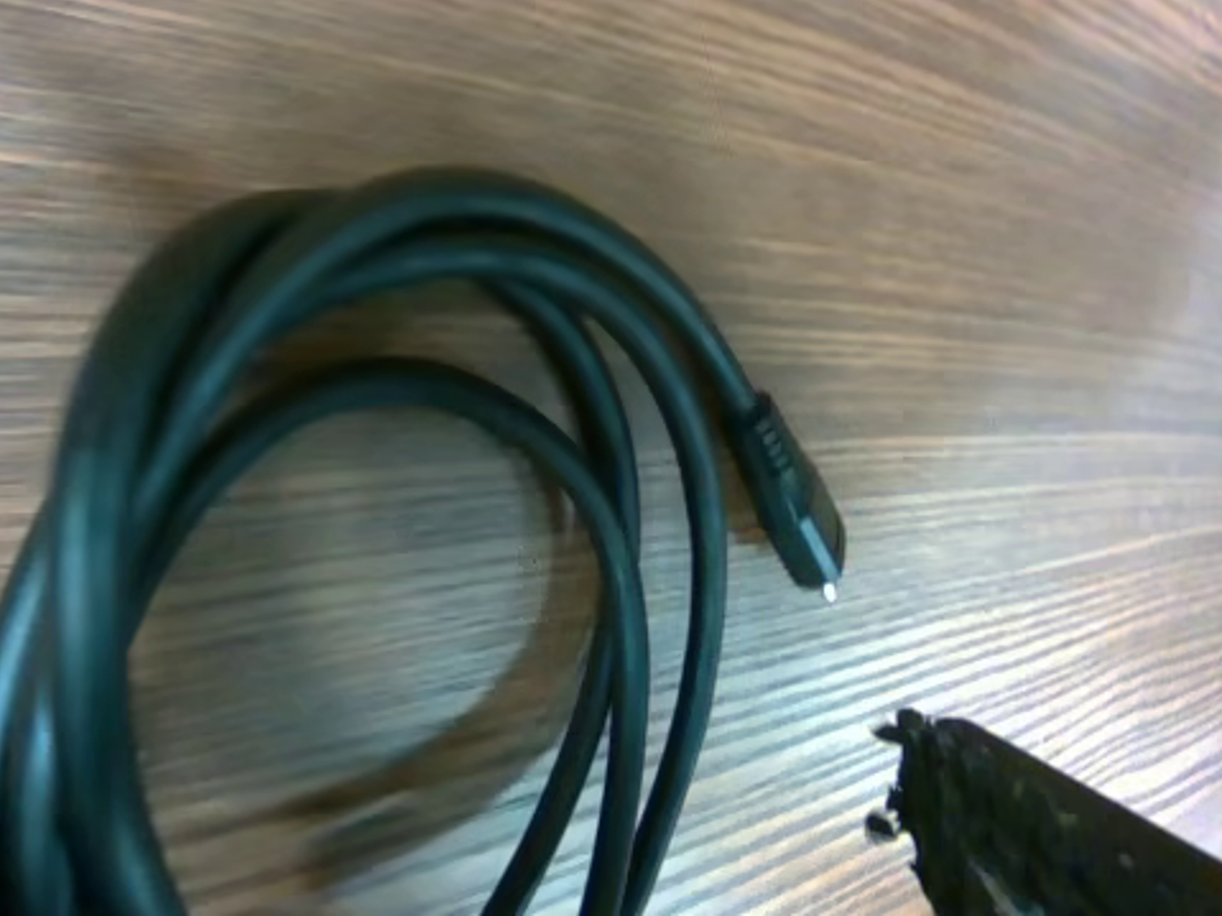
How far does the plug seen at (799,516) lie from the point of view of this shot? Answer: about 13.5 cm
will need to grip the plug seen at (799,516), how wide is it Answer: about 1.2 cm
